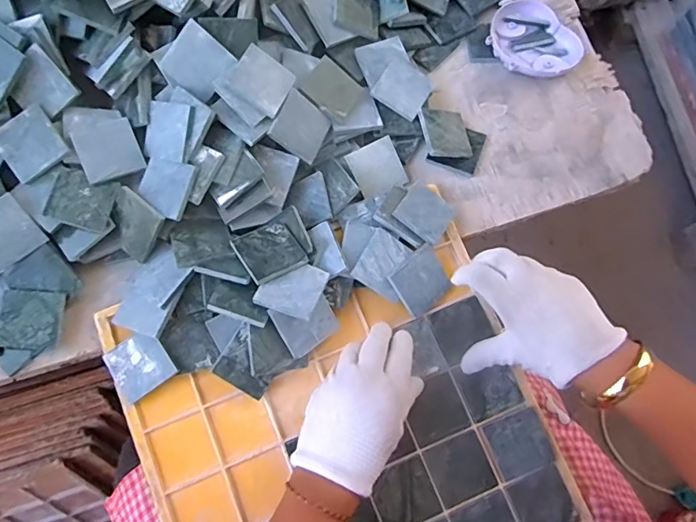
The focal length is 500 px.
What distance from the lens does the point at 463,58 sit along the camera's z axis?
1.754 ft

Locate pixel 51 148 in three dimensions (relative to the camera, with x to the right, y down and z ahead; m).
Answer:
(-0.251, -0.095, 0.421)

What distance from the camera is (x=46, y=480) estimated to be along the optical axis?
54.6cm

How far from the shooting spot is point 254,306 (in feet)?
1.34

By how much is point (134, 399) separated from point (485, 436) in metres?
0.30

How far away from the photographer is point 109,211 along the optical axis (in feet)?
1.42

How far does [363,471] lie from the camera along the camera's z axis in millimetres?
353

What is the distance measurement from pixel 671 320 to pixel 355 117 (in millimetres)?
794

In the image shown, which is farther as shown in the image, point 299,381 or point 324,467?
point 299,381

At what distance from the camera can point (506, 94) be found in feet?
1.71

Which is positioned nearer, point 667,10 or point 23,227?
point 23,227

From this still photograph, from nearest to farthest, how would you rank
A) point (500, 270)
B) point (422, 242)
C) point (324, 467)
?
1. point (324, 467)
2. point (500, 270)
3. point (422, 242)

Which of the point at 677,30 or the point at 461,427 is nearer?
the point at 461,427

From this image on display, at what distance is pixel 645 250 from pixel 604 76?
1.861ft

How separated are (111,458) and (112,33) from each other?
0.45m

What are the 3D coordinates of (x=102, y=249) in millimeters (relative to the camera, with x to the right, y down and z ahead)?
(-226, -10, 458)

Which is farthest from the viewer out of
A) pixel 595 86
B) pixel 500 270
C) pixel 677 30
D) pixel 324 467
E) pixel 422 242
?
pixel 677 30

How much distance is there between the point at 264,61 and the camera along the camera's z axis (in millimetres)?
440

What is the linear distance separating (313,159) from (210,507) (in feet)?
1.02

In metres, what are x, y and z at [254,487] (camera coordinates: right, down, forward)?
(-0.078, 0.189, 0.416)

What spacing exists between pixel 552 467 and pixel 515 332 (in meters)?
0.13

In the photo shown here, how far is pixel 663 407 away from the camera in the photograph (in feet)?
1.16

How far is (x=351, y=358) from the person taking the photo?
387mm
